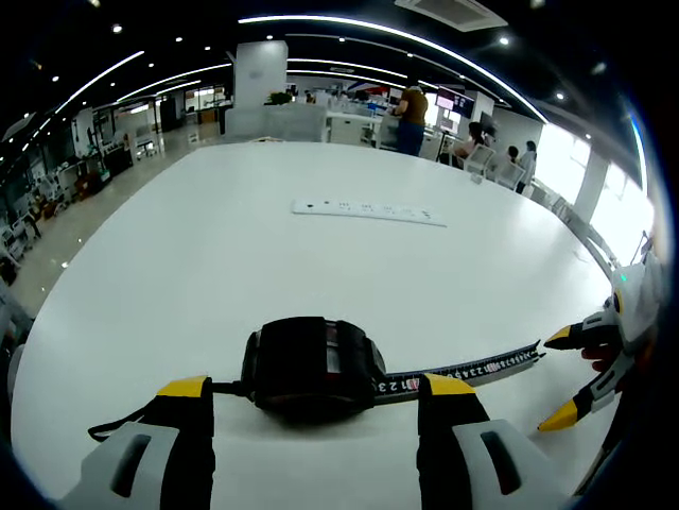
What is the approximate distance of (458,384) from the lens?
77 mm

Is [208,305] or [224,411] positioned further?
[208,305]

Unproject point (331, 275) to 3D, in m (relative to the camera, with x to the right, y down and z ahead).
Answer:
(0.006, 0.009, 0.267)

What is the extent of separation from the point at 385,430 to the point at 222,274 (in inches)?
9.36

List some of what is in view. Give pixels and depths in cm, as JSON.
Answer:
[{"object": "tape measure case", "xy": [313, 367], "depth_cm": 10.2}]

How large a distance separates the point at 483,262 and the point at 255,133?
96.4 centimetres

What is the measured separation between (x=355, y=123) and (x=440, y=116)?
4.810ft

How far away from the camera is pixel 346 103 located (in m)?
4.209

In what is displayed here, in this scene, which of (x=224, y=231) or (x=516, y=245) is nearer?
(x=224, y=231)

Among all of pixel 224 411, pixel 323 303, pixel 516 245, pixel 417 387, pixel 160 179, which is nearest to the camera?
pixel 224 411

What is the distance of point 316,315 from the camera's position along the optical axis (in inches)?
8.84

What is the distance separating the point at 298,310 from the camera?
226mm

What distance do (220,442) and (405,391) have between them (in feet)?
0.514

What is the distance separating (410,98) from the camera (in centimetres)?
204.8

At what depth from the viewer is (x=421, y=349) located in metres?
0.202

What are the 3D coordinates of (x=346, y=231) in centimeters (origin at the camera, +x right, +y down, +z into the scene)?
(3.1, -5.7, 34.1)

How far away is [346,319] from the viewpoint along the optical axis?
0.733 feet

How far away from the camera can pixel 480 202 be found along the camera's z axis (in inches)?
22.36
